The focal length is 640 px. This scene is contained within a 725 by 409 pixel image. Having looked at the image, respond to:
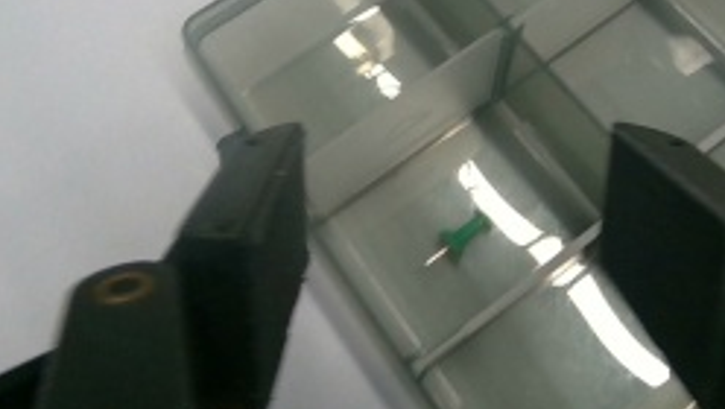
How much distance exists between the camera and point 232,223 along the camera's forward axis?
73 mm

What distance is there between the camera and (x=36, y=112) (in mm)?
198

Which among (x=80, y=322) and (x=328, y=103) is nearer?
(x=80, y=322)

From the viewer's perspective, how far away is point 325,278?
0.176 meters

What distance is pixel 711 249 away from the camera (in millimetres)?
72

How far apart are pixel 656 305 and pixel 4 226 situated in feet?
0.584

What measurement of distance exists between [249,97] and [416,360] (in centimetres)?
9.0

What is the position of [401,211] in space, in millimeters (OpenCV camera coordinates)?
(11, 2, 177)

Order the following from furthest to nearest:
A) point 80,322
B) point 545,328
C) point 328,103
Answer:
point 328,103 > point 545,328 > point 80,322

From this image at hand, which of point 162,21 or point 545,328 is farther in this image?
point 162,21

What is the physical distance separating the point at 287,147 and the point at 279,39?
9.8cm

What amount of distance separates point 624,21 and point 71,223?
0.173 metres

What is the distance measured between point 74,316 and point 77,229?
0.134 m

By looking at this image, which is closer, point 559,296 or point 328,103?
point 559,296

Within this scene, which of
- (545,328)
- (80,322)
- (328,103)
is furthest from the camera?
(328,103)

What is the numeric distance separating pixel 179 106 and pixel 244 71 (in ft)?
0.080

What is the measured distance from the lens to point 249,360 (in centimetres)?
7.5

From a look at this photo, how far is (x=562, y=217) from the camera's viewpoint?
172mm

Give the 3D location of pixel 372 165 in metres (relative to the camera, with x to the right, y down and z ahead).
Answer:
(0.003, -0.010, 0.165)

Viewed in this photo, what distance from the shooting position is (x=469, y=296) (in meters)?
0.170

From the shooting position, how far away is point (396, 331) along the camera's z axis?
171mm

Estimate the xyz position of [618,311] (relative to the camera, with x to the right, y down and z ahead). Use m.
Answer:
(0.067, 0.028, 0.165)

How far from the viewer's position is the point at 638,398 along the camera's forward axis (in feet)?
0.523
